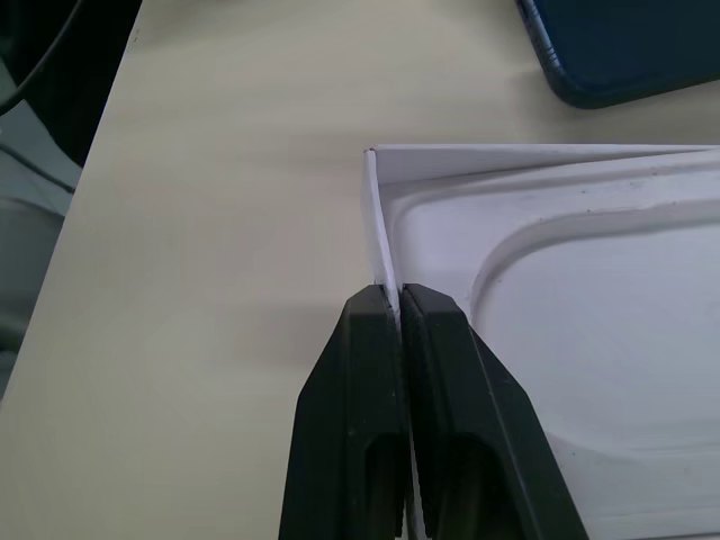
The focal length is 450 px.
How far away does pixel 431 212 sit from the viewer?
0.12 metres

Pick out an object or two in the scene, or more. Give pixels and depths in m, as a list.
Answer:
- oval hollow (608, 339): 0.102 m

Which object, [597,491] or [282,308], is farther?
[282,308]

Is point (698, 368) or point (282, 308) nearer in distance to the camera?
point (698, 368)

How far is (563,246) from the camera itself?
11.4 cm

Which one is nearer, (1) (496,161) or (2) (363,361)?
(2) (363,361)

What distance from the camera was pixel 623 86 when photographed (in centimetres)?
13.3

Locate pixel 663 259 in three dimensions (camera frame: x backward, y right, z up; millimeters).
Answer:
(-113, 79, 3)

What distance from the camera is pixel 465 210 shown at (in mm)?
117

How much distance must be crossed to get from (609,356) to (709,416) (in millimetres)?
22

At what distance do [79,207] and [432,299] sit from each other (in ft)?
0.49

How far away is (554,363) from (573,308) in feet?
0.05

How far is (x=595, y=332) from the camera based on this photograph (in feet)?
0.34

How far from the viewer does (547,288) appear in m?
0.11

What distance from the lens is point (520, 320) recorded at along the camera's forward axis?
10.5 cm

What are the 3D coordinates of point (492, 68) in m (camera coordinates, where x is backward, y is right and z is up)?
(-0.197, 0.062, 0.090)

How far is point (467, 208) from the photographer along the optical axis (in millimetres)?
117
